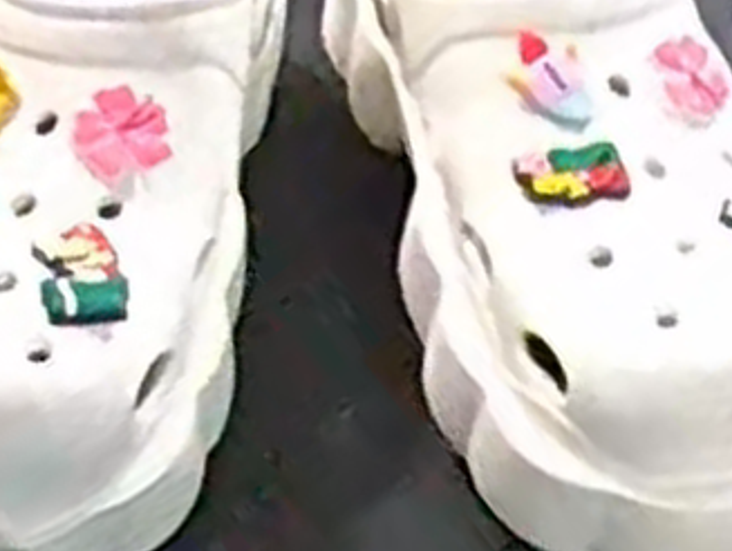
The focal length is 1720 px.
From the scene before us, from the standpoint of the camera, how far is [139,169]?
18.00 inches

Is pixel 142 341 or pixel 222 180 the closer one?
pixel 142 341

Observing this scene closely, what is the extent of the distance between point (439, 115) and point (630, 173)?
5.9cm

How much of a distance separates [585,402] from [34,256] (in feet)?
0.479

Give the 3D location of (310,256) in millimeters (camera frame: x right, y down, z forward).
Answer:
(-19, -6, 569)

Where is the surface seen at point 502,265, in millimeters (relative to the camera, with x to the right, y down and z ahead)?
(36, -3, 465)

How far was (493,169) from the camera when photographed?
1.541ft

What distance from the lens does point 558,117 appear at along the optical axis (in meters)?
0.470

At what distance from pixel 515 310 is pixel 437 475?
5.6 cm

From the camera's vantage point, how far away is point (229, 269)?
490 mm

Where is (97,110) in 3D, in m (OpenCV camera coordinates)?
(-0.073, -0.045, 0.461)

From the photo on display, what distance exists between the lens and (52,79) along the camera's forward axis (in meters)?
0.465

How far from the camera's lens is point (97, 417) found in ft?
1.371

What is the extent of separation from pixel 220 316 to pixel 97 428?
7.1 cm

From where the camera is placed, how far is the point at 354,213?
56.1cm

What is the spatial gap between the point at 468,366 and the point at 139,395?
97 mm

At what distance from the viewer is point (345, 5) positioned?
57.6cm

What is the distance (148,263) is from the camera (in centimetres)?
44.6

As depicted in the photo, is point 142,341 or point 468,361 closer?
point 142,341

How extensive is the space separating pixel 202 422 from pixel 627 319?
0.380 feet
